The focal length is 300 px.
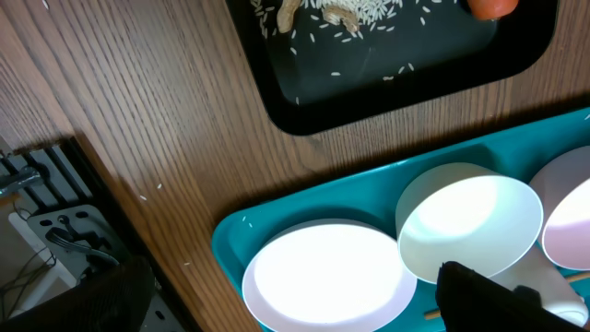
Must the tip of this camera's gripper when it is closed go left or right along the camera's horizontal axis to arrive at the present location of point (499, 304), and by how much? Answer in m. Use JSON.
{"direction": "right", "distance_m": 0.048}

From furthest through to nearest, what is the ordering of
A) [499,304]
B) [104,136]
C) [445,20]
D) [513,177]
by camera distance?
[513,177]
[104,136]
[445,20]
[499,304]

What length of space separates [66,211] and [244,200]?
15.6cm

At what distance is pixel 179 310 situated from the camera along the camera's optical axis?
1.200 feet

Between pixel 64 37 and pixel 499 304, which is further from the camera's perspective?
pixel 64 37

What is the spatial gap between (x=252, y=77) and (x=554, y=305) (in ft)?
1.003

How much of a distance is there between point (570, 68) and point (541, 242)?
5.81 inches

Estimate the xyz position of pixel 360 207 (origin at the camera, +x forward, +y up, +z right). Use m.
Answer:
(0.295, -0.039, 0.064)

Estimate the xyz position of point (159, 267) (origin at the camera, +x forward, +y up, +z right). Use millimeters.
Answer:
(332, -112, -153)

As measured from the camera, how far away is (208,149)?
26.2 centimetres

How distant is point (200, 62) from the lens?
227mm

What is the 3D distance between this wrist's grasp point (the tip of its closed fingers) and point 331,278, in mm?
267

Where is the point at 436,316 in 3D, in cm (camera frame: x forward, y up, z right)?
(37.4, -18.9, 17.7)

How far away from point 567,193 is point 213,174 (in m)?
0.293

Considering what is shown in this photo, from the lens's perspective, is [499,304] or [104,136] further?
[104,136]

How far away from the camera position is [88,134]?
252 mm

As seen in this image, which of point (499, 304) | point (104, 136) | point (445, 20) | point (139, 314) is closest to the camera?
point (499, 304)

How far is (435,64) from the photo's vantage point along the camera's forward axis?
228 mm

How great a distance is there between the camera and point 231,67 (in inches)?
9.02

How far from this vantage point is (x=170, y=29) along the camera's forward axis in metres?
0.215

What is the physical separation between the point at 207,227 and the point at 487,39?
29.2cm

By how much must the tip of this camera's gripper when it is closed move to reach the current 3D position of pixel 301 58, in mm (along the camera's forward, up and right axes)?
(128, 115, 5)

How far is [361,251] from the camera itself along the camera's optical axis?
321 millimetres

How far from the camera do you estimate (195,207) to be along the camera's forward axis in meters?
0.293

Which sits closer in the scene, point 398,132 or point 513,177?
point 398,132

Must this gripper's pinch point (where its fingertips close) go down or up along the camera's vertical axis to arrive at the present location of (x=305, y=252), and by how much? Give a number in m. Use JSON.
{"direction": "down", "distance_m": 0.057}

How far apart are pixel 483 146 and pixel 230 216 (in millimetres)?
238
